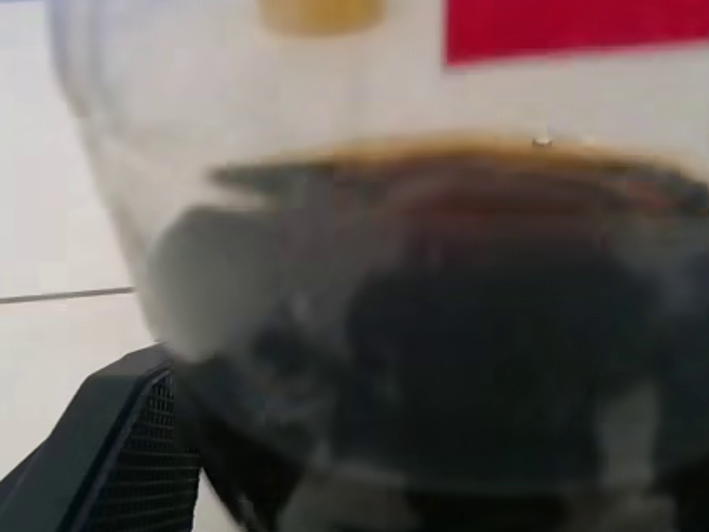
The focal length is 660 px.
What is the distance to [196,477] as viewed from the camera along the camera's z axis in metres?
0.087

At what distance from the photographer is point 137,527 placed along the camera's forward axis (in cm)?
6.8

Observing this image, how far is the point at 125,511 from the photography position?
0.217 feet

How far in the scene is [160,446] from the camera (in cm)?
7.6
